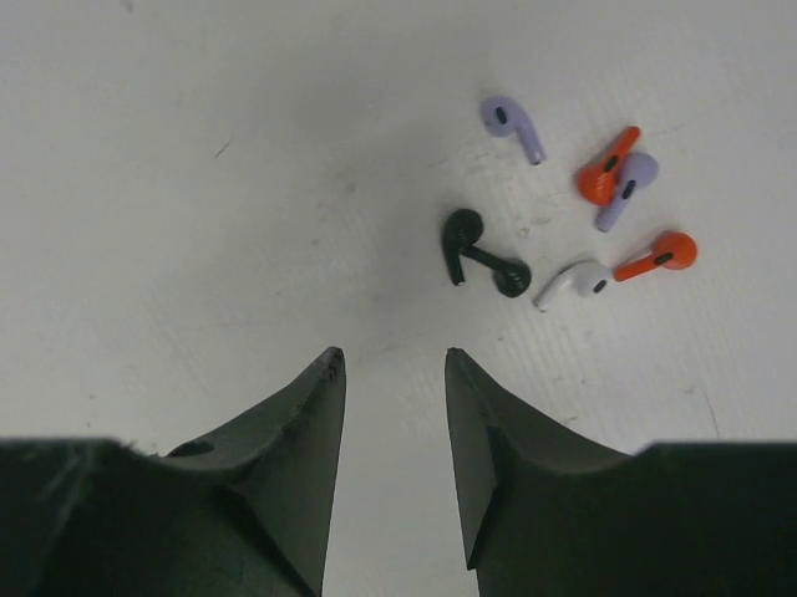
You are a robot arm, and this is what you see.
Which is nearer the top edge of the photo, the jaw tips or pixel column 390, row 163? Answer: pixel column 390, row 163
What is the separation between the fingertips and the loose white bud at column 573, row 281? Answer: 4.0 in
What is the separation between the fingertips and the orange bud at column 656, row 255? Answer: 4.8 in
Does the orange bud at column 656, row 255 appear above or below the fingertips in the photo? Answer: above
